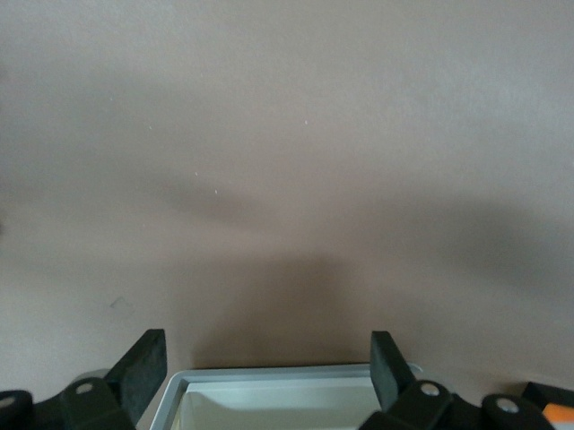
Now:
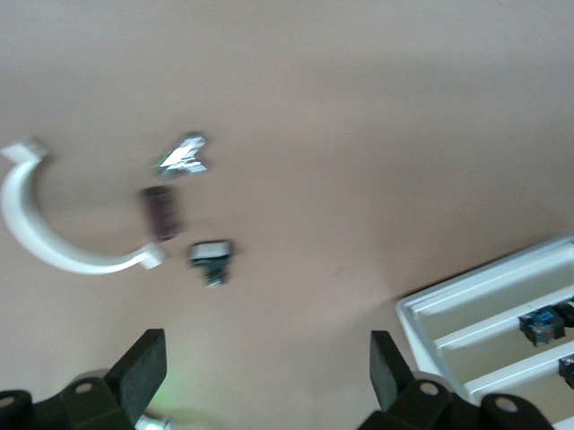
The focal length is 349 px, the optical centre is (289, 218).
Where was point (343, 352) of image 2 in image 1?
hidden
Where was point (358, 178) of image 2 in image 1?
[156, 191]
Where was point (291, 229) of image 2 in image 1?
[64, 224]
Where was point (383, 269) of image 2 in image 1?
[171, 321]
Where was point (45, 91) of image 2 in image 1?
out of view
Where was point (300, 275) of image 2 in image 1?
[67, 288]
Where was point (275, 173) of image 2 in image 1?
[57, 146]
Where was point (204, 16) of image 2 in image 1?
out of view
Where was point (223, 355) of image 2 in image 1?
out of view
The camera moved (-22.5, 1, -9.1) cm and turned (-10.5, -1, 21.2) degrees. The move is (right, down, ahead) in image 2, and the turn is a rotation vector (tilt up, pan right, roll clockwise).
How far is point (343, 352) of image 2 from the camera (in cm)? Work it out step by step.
Same point in image 1: hidden, so can't triangulate
Depth by eye ≈ 57.7 cm
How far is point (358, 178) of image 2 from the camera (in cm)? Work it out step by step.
Same point in image 1: (156, 191)
Lens distortion: small
Without the rotation = (156, 191) rotated by (10.5, 1, -21.2) degrees = (148, 177)
Disparity in x = 148 - 358 = -210 px
Pixels from centre = 148 - 289 = -141 px
Depth = (focal length * move right - pixels from centre * move ahead) / disparity = (349 * (-22.5) - (-141) * (-9.1)) / (-210) = (-7852.5 - 1283.1) / (-210) = -9135.6 / (-210) = 43.5 cm
